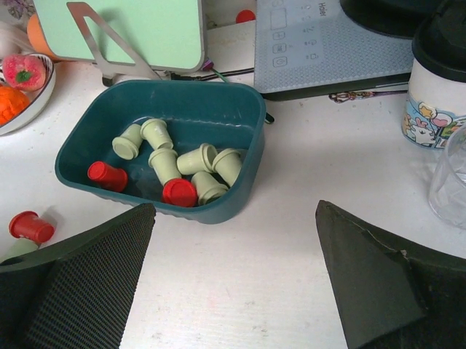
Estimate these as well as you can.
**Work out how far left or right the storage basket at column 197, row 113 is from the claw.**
Left by 2 inches

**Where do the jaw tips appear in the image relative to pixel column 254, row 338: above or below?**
Above

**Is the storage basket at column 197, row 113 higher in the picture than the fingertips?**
Yes

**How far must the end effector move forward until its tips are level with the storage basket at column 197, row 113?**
Roughly 9 inches

